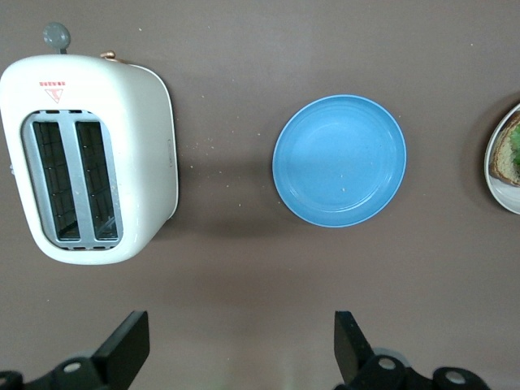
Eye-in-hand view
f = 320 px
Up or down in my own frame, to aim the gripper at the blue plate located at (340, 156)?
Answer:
Up.
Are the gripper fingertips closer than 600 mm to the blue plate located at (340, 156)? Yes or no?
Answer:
Yes.
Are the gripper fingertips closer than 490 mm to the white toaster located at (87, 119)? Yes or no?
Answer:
Yes.
